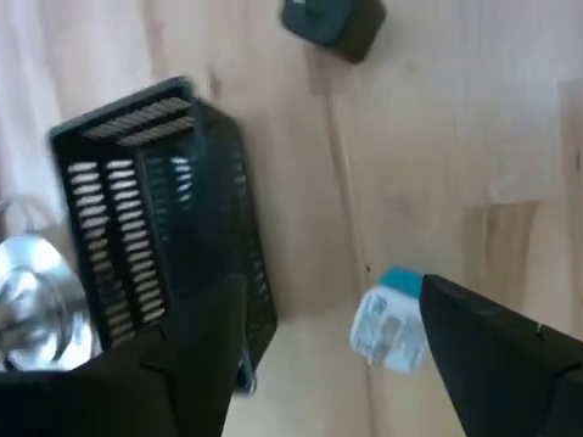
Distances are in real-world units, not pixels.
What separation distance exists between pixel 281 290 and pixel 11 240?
222mm

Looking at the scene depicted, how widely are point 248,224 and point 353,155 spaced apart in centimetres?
6.9

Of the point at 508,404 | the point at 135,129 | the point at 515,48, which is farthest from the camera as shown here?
the point at 135,129

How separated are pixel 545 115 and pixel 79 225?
9.81 inches

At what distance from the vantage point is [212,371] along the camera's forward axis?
7.6 cm

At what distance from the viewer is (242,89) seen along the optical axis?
0.230 m

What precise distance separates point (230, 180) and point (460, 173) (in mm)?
113

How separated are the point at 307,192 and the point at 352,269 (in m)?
0.049

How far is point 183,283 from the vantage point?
0.275 metres

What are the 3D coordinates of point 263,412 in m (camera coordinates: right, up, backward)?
(-0.018, -0.127, -0.257)

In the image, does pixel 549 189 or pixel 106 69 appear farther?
pixel 106 69

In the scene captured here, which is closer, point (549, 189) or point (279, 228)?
point (549, 189)

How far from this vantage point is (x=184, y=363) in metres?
0.063

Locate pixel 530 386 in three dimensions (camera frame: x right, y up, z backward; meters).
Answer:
(0.039, -0.028, -0.063)

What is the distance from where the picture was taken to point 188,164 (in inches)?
9.97

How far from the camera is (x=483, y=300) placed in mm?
87

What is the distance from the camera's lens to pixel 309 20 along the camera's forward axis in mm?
164

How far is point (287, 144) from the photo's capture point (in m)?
0.222

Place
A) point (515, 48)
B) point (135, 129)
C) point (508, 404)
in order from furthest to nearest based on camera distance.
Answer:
point (135, 129)
point (515, 48)
point (508, 404)

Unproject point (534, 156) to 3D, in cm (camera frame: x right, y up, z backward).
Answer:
(10.6, 2.7, -16.9)

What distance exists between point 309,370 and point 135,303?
120 mm

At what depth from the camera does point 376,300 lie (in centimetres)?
17.3
